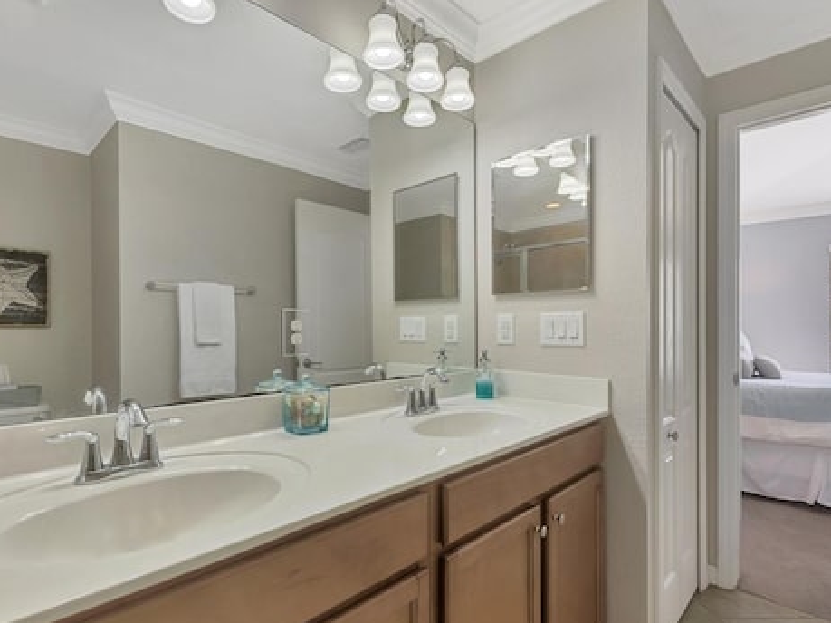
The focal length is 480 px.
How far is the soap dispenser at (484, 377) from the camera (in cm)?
188.5
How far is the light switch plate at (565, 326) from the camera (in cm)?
171.7
